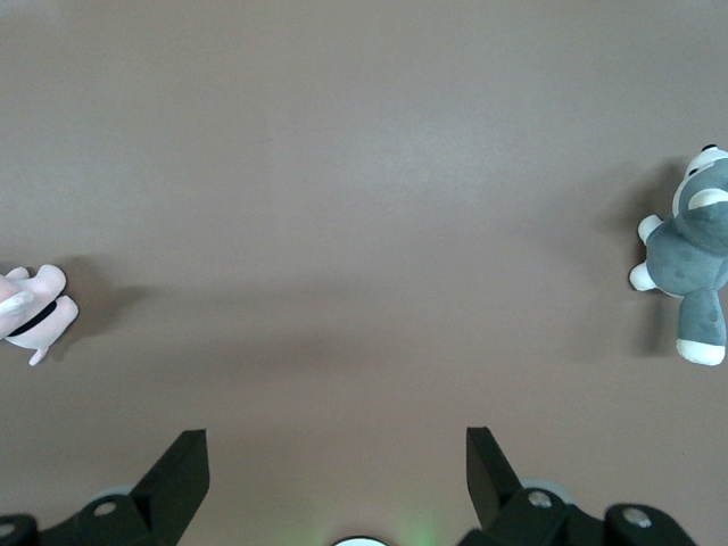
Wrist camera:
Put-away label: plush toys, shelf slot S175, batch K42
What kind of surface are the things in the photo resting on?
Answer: They are on a plain, smooth, greyish-beige surface.
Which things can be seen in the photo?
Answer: A grey-and-white plush toy, a pale pink-and-white plush toy and parts of a black gripper are in view.
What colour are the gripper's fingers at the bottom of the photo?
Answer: Black
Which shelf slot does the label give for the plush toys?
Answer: S175
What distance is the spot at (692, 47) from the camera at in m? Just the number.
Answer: 0.608
